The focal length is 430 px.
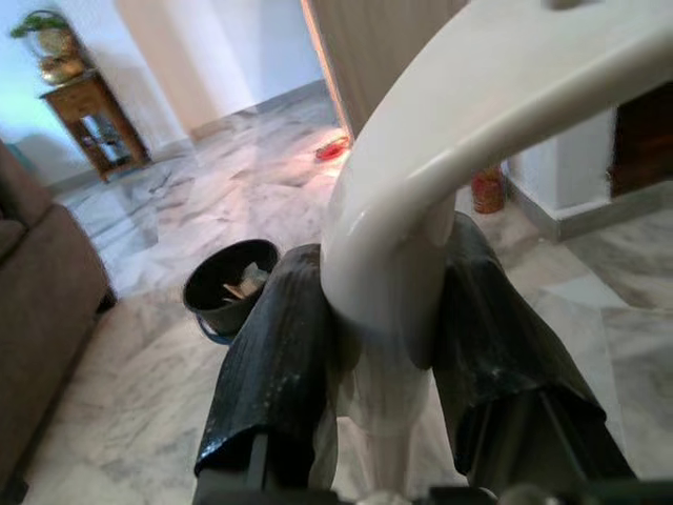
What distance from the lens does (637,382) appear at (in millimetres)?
838

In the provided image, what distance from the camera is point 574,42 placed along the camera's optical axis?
0.06m

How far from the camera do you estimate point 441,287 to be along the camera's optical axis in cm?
6.8

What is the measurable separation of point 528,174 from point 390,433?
121.9 centimetres

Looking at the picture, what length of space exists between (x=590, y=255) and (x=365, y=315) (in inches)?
47.12

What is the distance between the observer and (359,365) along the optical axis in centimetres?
8.0

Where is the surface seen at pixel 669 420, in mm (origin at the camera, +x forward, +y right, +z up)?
(794, 626, -325)

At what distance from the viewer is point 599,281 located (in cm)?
100.6

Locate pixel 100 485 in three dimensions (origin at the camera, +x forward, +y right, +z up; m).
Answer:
(1.034, -0.574, -0.583)

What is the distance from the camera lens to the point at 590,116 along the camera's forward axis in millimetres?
70

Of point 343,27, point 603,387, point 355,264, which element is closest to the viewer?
point 355,264

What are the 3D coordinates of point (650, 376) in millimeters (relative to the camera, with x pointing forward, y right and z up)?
(839, 625, -257)

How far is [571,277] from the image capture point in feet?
3.42

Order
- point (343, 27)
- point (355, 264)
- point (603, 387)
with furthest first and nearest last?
1. point (343, 27)
2. point (603, 387)
3. point (355, 264)

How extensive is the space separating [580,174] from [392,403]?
1122mm

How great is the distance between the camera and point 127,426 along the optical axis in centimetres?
115.4

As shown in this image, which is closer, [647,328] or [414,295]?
[414,295]

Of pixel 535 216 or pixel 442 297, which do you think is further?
pixel 535 216

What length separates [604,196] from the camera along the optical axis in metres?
1.07

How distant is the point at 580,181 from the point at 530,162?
15.1 centimetres

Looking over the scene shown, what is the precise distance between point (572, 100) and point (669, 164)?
1.26 metres

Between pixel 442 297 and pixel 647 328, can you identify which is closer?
pixel 442 297

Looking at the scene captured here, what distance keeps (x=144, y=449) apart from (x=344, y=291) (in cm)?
122.8
